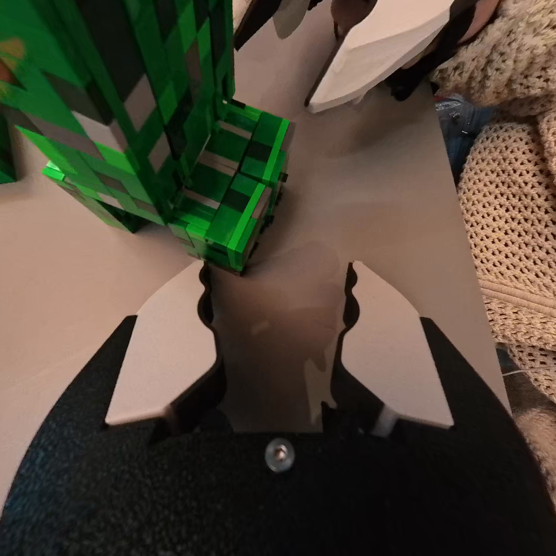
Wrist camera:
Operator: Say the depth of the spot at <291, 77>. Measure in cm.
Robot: 18.0
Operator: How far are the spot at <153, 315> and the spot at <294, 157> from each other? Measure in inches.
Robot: 5.3
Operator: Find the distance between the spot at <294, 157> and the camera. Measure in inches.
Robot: 6.7
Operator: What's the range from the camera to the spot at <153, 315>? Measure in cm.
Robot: 8.8
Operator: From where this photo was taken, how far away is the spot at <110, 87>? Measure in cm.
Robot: 4.9
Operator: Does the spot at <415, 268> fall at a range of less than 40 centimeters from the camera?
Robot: yes
